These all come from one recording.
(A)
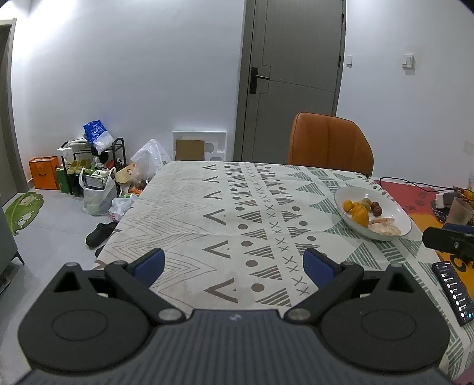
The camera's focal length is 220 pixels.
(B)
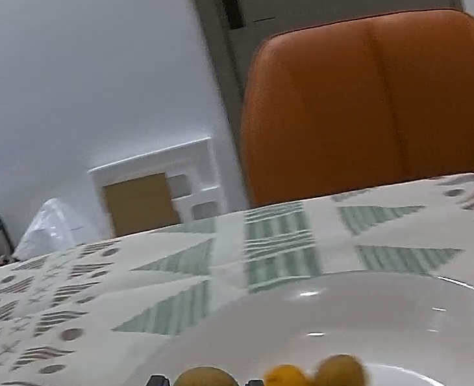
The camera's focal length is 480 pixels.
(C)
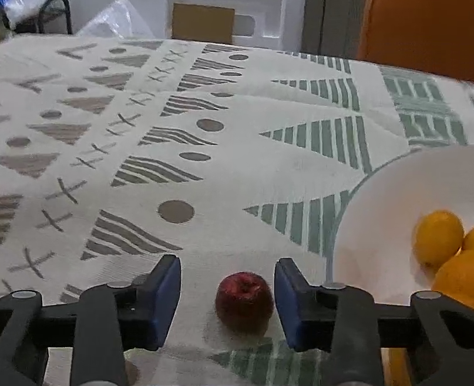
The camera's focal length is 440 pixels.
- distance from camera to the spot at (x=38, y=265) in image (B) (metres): 0.50
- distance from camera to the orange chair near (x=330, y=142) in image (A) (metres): 0.96
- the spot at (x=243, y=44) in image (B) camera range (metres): 1.58
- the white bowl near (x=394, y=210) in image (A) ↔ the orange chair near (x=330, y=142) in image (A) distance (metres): 0.59
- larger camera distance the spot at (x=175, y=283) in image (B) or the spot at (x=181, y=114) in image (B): spot at (x=181, y=114) in image (B)
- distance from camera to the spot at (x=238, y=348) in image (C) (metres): 0.17
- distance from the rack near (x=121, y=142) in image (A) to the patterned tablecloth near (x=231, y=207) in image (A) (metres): 1.74
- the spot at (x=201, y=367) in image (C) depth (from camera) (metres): 0.16
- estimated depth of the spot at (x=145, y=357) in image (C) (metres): 0.16
